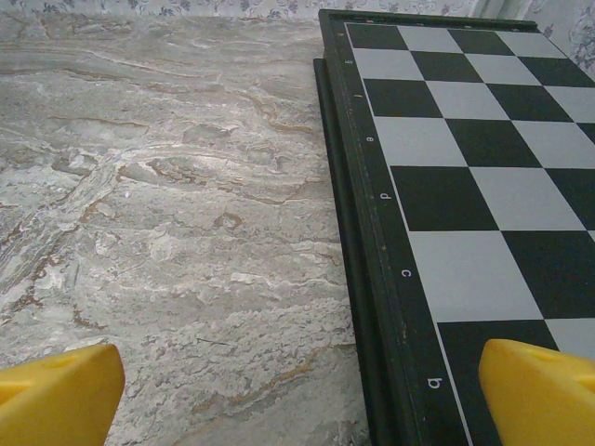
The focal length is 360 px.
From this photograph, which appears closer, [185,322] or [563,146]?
[185,322]

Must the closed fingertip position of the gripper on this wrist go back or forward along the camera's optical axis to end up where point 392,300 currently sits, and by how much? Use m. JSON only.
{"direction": "forward", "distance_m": 0.034}

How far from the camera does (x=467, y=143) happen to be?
189 mm

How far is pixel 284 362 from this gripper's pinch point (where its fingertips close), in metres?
0.064

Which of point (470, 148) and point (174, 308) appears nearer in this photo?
point (174, 308)

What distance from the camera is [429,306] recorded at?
0.128m

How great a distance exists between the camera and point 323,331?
16.2 cm

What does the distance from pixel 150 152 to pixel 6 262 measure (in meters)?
0.096

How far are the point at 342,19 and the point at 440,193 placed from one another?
18.5cm

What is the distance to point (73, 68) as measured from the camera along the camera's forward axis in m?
0.283

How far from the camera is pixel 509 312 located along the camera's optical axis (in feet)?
0.421

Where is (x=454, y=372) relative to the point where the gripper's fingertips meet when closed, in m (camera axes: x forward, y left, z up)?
(0.021, -0.048, -0.012)

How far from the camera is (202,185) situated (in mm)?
213

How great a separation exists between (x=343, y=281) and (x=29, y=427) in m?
0.135

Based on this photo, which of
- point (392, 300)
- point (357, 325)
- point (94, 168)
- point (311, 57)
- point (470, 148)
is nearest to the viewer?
point (392, 300)

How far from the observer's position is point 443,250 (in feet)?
0.472

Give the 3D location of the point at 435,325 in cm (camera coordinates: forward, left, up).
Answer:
(12.4, -4.7, -3.5)

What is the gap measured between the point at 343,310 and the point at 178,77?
0.226 m

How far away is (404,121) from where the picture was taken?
0.649 feet

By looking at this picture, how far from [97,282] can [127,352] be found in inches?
1.58

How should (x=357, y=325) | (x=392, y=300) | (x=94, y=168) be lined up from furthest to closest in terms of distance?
(x=94, y=168)
(x=357, y=325)
(x=392, y=300)

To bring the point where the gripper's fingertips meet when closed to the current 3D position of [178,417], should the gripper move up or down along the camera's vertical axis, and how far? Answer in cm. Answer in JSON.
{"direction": "down", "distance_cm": 3.8}

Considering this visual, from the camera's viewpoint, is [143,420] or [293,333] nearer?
[143,420]

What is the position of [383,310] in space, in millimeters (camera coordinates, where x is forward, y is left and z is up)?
(125, -29, -30)

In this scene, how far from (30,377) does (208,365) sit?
83 millimetres

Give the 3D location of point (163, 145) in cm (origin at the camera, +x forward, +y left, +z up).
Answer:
(23.3, 8.7, 5.0)

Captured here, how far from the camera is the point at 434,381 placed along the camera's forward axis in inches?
4.42
